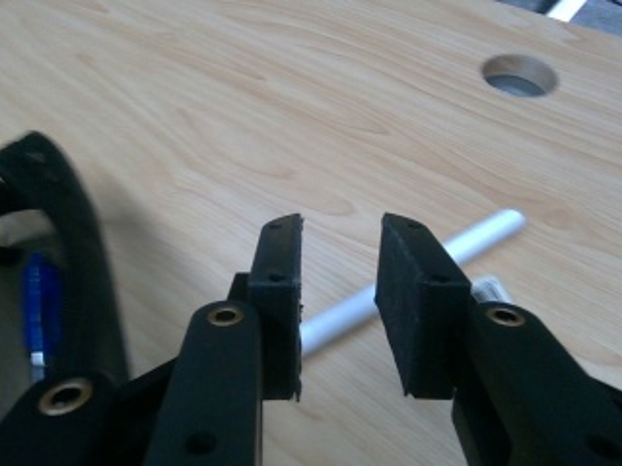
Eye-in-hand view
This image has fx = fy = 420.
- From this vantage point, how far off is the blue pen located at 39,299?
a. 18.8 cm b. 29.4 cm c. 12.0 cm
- a. 18.8 cm
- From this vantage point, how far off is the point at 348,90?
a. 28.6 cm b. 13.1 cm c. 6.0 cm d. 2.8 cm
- a. 28.6 cm
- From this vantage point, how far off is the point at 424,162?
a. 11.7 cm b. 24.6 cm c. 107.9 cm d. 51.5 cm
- b. 24.6 cm
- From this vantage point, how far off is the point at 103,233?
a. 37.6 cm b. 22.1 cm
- b. 22.1 cm
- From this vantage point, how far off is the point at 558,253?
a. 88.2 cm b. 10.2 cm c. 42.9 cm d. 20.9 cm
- d. 20.9 cm
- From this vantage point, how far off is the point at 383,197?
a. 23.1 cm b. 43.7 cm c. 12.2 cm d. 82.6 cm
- a. 23.1 cm
